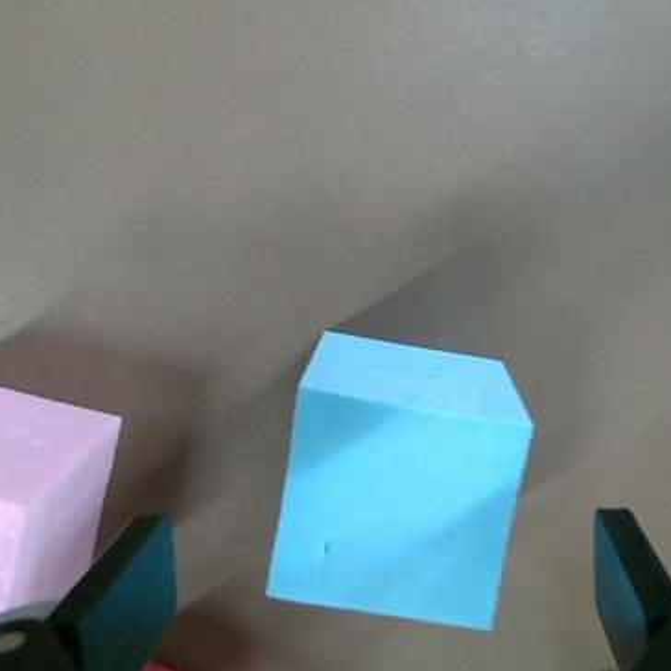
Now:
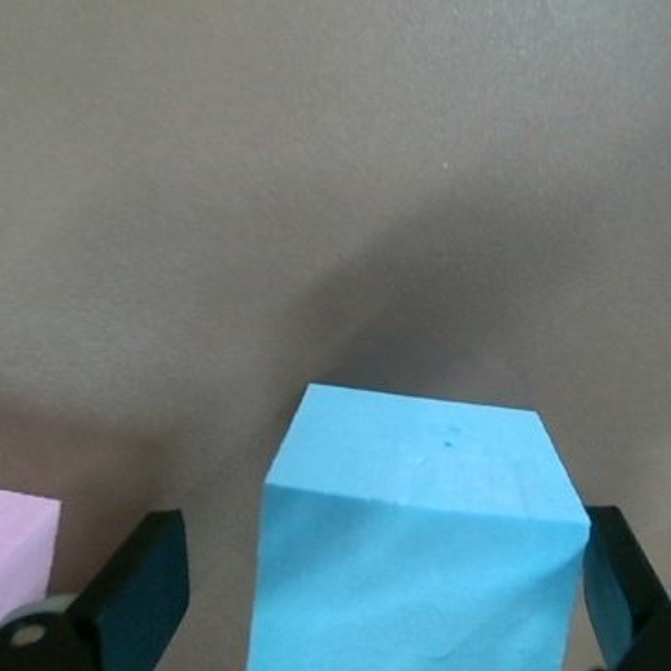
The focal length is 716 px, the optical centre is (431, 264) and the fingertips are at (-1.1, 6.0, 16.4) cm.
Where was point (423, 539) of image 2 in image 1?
[411, 430]
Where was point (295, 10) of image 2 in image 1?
[327, 38]
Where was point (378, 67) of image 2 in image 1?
[389, 86]
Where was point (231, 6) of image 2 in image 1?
[277, 33]
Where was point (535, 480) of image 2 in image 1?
[496, 399]
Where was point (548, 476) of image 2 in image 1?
[506, 398]
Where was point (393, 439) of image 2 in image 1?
[390, 370]
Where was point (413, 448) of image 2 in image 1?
[406, 376]
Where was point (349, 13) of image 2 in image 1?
[369, 43]
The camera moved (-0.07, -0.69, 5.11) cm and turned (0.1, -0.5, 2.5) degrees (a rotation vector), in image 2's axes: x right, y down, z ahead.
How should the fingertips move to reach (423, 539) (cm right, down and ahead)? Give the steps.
In image 1: (411, 430)
Lens distortion: small
With the camera's turn undone = (411, 430) rotated by (-0.1, 0.5, -2.5) degrees = (425, 432)
Shift in y = 432 - 539 = -107 px
Pixels from centre = 432 - 264 = 168 px
Depth = (focal length * move down - pixels from centre * move ahead) / shift = (716 * (-0.69) - 168 * 5.11) / (-107) = (-494.04 - 858.48) / (-107) = -1352.52 / (-107) = 12.6 cm
Right of the camera = (x - centre x) * depth / focal length = (423 - 431) * 12.6 / 716 = -0.1 cm
Down from the camera = (y - centre y) * depth / focal length = (539 - 264) * 12.6 / 716 = 4.8 cm
From the fingertips = (right, down, depth) - fingertips = (-0.1, 4.8, 12.6) - (-1.1, 6.0, 16.4) = (1.0, -1.2, -3.8) cm
Is that point where the fingertips would close? maybe
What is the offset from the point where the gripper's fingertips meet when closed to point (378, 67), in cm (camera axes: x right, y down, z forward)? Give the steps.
In image 1: (389, 86)
Lens distortion: small
With the camera's turn undone = (389, 86) rotated by (-0.1, 0.5, -2.5) degrees = (388, 89)
Shift in y = 89 - 67 = 22 px
Pixels from centre = 89 - 264 = -175 px
Depth = (focal length * move down - pixels from centre * move ahead) / shift = (716 * (-0.69) - (-175) * 5.11) / 22 = (-494.04 - (-894.25)) / 22 = 400.21 / 22 = 18.2 cm
Right of the camera = (x - centre x) * depth / focal length = (378 - 431) * 18.2 / 716 = -1.3 cm
Down from the camera = (y - centre y) * depth / focal length = (67 - 264) * 18.2 / 716 = -5.0 cm
From the fingertips = (right, down, depth) - fingertips = (-1.3, -5.0, 18.2) - (-1.1, 6.0, 16.4) = (-0.2, -11.0, 1.8) cm
Is that point where the fingertips would close? no
